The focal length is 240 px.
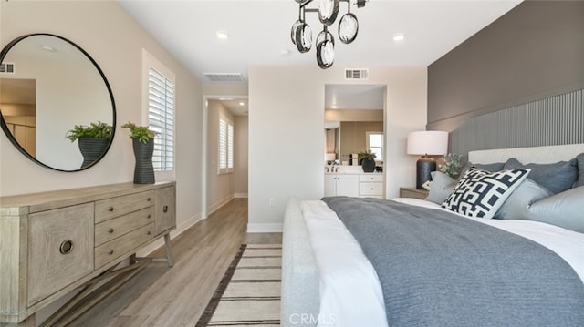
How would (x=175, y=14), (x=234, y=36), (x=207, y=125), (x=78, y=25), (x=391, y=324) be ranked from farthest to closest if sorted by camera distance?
(x=207, y=125) > (x=234, y=36) > (x=175, y=14) > (x=78, y=25) > (x=391, y=324)

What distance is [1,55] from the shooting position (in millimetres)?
1403

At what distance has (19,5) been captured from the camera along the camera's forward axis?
5.03 feet

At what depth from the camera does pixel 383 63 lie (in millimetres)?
3783

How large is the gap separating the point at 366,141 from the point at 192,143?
3.41m

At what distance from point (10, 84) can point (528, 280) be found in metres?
2.71

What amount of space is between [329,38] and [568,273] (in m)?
1.82

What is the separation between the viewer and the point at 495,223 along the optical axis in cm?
146

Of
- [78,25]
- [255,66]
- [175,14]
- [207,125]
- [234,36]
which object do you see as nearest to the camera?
[78,25]

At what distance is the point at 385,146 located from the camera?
3.88 m

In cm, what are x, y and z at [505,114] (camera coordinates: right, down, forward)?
(215, -50, 246)

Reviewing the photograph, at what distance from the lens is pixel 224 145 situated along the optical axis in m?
6.42

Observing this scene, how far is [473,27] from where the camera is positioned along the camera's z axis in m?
2.78

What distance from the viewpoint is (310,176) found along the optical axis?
3855mm

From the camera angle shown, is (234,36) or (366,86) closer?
(234,36)

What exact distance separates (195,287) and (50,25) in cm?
226

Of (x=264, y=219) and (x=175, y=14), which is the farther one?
(x=264, y=219)

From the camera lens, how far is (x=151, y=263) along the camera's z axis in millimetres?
2582

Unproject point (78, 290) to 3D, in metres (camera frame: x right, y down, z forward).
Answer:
(-1.72, 1.02, 1.95)

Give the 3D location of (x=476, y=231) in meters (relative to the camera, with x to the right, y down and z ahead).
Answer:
(0.87, 0.32, 1.15)

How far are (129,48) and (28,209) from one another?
2.10 meters

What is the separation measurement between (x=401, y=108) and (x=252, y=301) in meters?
3.48

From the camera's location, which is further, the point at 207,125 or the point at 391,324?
the point at 207,125
